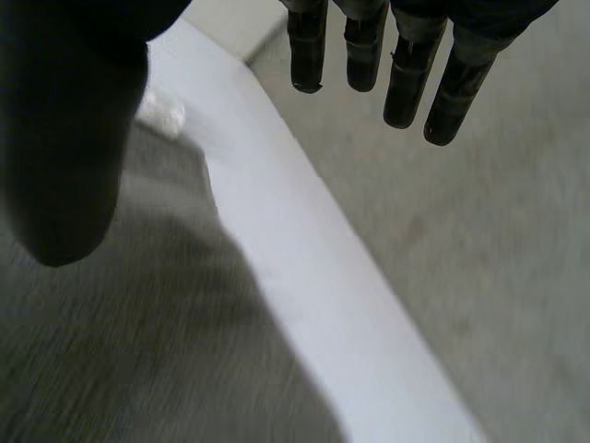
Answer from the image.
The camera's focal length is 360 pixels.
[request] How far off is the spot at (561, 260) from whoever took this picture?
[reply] Relative to the camera, the spot at (561, 260) sits at a depth of 54.9 centimeters.
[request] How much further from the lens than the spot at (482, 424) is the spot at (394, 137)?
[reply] Subtracting the depth of the spot at (482, 424) from that of the spot at (394, 137) gives 13.2 centimeters.
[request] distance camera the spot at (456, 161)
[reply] From the lens, the spot at (456, 161) is about 64.6 centimeters away.
